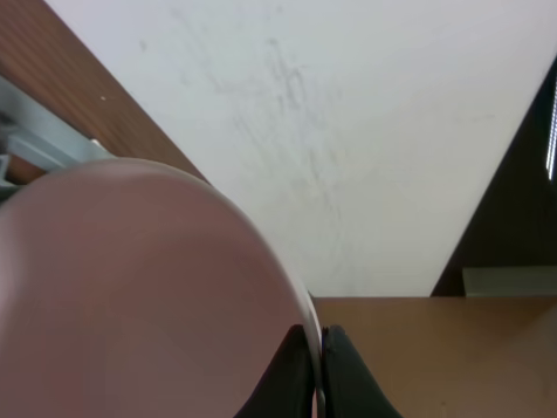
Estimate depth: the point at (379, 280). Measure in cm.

96.2 cm.

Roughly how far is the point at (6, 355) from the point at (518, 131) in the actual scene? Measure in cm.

42.9 cm.

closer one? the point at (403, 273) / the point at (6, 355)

The point at (6, 355).

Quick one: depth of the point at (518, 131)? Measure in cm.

36.7 cm.

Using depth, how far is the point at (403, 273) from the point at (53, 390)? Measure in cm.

85.1 cm.

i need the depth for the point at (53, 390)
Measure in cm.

13.4 cm.

